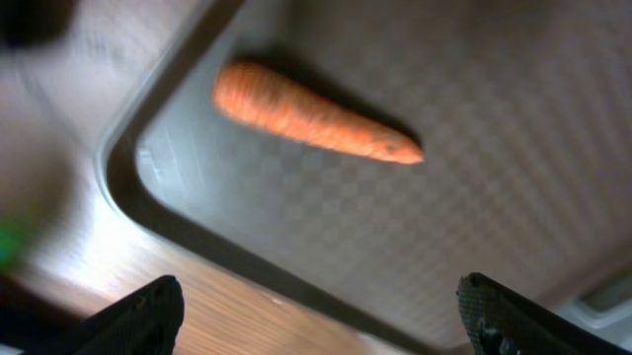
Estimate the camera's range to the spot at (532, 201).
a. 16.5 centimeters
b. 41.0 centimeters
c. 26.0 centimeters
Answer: c. 26.0 centimeters
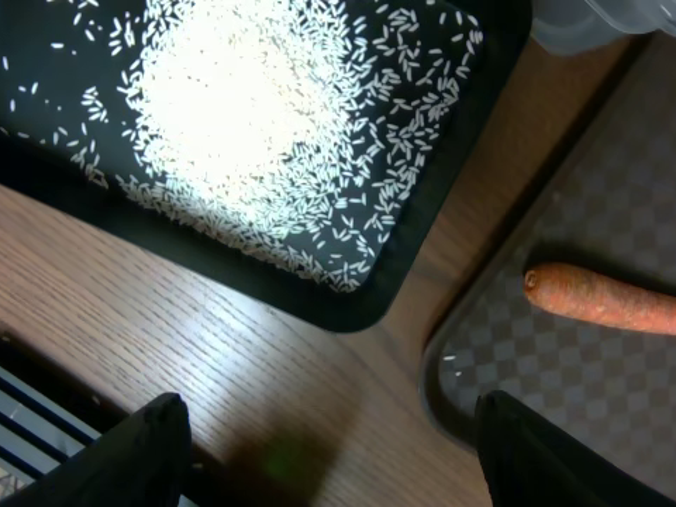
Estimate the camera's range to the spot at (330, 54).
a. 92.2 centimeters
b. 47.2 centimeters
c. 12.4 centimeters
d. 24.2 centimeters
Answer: d. 24.2 centimeters
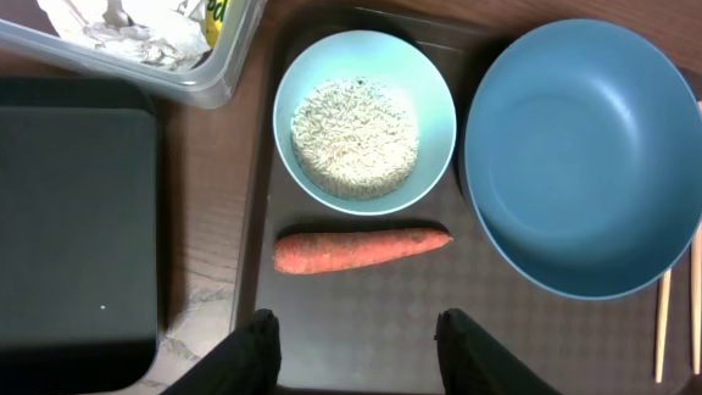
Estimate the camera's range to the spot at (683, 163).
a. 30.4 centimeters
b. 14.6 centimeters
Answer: a. 30.4 centimeters
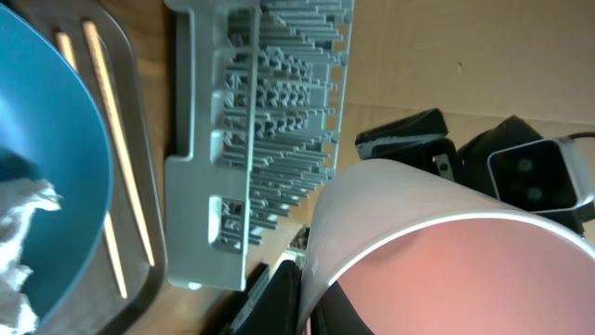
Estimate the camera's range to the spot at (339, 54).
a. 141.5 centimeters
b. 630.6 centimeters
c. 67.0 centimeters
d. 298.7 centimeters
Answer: c. 67.0 centimeters
